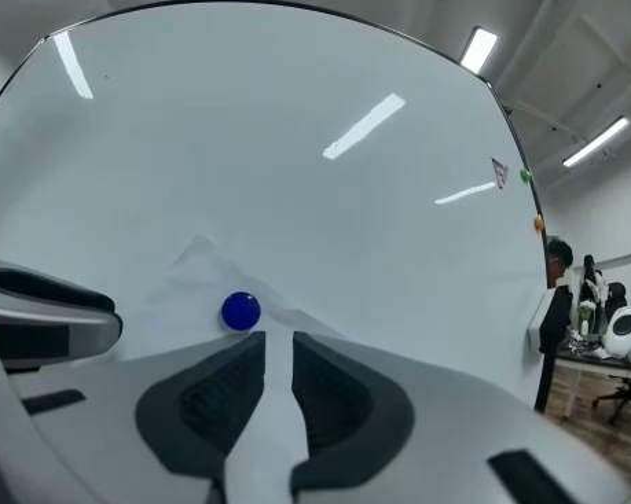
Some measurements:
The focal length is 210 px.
Tell me how far it is between the point at (268,52) and the magnet at (241,312).

Approx. 33.8 centimetres

please estimate depth for the point at (182,216)

Approx. 15.8 centimetres

Is the point at (241,62) or is the magnet at (241,312) the farther one from the camera?

The point at (241,62)

For the point at (415,83) and the point at (150,125), how much farther from the camera is the first?

Approx. 12.1 centimetres

The point at (268,52) — depth?

Approx. 21.4 centimetres

